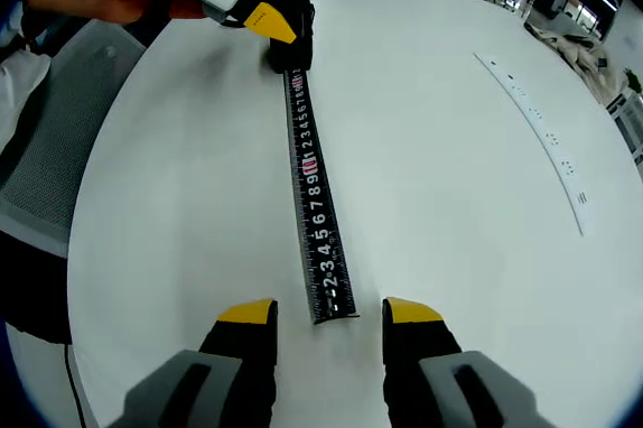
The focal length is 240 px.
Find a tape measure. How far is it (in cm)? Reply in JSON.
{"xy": [331, 298], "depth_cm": 12.4}
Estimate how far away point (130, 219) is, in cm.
15.7
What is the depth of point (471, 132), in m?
0.20
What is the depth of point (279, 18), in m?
0.17
